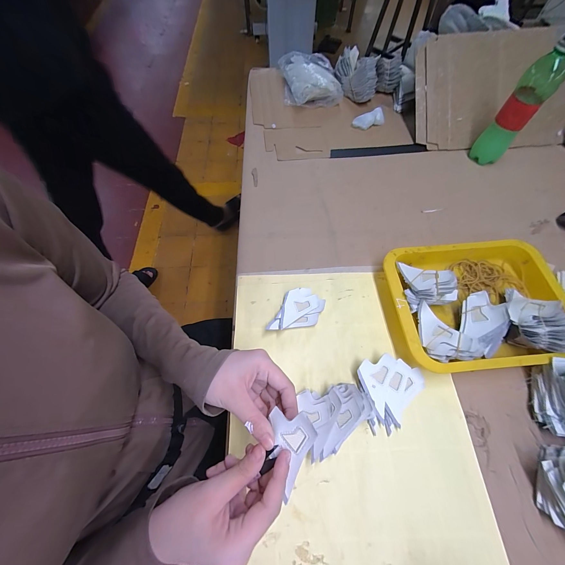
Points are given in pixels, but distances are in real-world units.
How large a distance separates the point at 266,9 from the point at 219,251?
1.52m

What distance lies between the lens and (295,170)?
0.56 m

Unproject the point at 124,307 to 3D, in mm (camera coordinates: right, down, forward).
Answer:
(-204, 32, 333)

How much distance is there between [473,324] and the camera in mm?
377

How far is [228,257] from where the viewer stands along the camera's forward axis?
4.215 feet

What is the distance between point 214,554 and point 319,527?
15.9 centimetres

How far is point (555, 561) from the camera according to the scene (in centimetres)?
28.2

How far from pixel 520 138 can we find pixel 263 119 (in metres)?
0.58

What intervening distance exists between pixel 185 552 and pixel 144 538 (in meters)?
0.04

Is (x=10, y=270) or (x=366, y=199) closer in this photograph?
(x=10, y=270)

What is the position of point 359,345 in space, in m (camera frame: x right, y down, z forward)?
(0.117, 0.095, 0.391)

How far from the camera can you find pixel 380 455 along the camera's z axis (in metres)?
0.33

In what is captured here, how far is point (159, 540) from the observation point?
213mm

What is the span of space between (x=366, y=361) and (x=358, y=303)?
0.10 m

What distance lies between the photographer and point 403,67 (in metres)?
0.61

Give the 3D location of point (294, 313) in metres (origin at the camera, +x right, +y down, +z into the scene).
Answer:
(0.019, 0.049, 0.407)

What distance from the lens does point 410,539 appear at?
0.29 metres

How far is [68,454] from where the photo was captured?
19.2cm

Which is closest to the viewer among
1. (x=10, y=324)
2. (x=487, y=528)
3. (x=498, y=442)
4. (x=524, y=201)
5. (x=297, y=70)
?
(x=10, y=324)

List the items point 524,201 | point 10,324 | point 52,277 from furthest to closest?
point 524,201 → point 52,277 → point 10,324

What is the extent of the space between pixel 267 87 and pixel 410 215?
0.50 metres

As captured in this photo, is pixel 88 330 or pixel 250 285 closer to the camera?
pixel 88 330

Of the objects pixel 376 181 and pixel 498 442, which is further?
pixel 376 181
